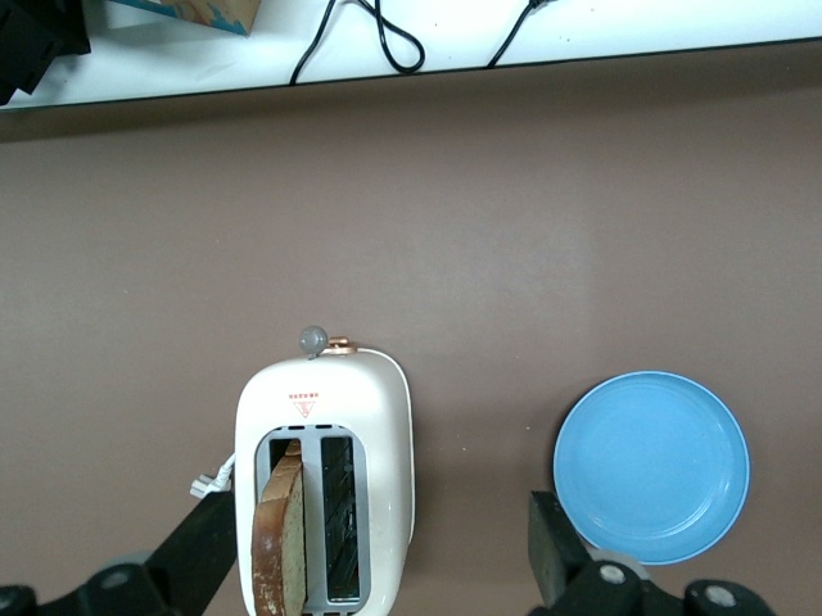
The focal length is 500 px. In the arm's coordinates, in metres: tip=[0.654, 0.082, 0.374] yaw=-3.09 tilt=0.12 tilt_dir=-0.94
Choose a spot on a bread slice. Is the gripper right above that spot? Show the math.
Bread slice: pixel (278, 535)
Going straight down, the gripper lands at: (431, 374)
Gap right in the image ≈ -0.092 m
Gap up in the image ≈ -0.078 m
Image right, in the arm's axes = (cos(yaw), sin(yaw)) = (cos(-3.09), sin(-3.09)) = (-0.999, -0.052)
Image up, in the arm's axes = (-sin(yaw), cos(yaw)) = (0.052, -0.999)
Move = gap right × image right + gap up × image up = -0.092 × (-0.999, -0.052) + (-0.078) × (0.052, -0.999) = (0.088, 0.083) m
Goal = tip + move = (0.654, 0.082) + (0.088, 0.083) = (0.742, 0.165) m
Distance to move = √(0.088² + 0.083²) = 0.121 m
Lined up (within 0.02 m)? 0.121 ≥ 0.02, so no
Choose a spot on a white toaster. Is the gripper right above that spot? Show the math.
White toaster: pixel (341, 401)
Going straight down, the gripper lands at: (431, 374)
Gap right in the image ≈ -0.064 m
Gap up in the image ≈ -0.002 m
Image right, in the arm's axes = (cos(yaw), sin(yaw)) = (cos(-3.09), sin(-3.09)) = (-0.999, -0.052)
Image up, in the arm's axes = (-sin(yaw), cos(yaw)) = (0.052, -0.999)
Move = gap right × image right + gap up × image up = -0.064 × (-0.999, -0.052) + (-0.002) × (0.052, -0.999) = (0.064, 0.005) m
Goal = tip + move = (0.654, 0.082) + (0.064, 0.005) = (0.718, 0.087) m
Distance to move = √(0.064² + 0.005²) = 0.064 m
Lined up (within 0.02 m)? 0.064 ≥ 0.02, so no
